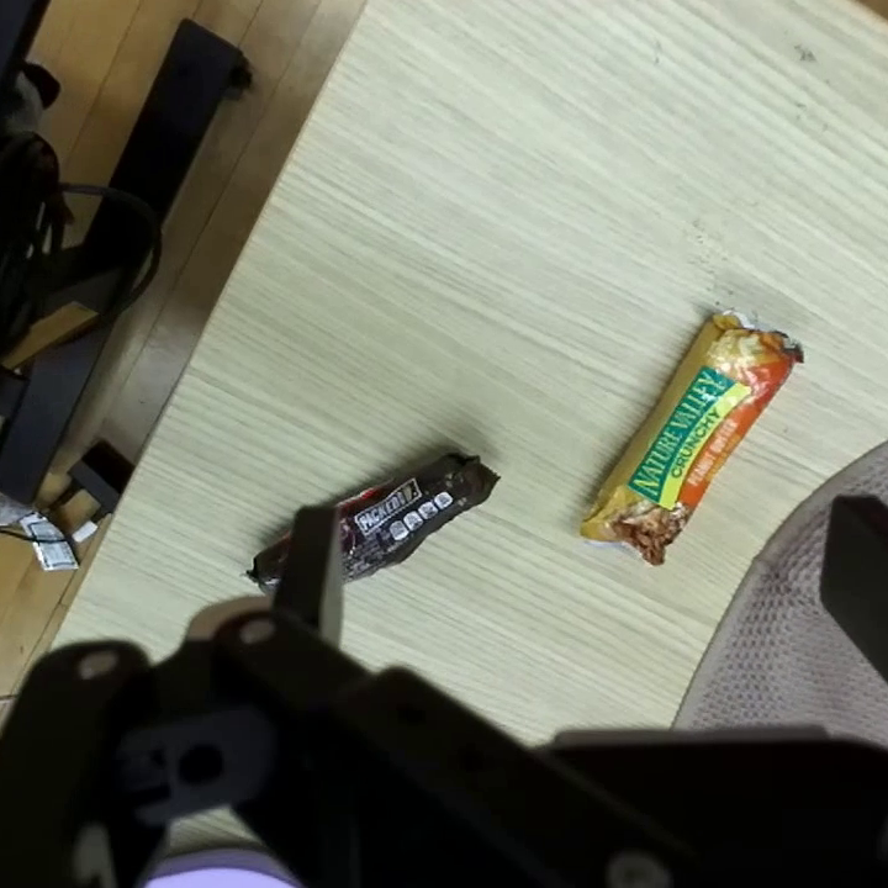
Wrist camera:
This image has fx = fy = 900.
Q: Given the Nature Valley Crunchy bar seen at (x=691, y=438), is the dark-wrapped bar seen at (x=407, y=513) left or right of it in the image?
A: Left.
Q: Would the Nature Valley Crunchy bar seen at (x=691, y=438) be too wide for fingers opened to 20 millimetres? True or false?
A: True.
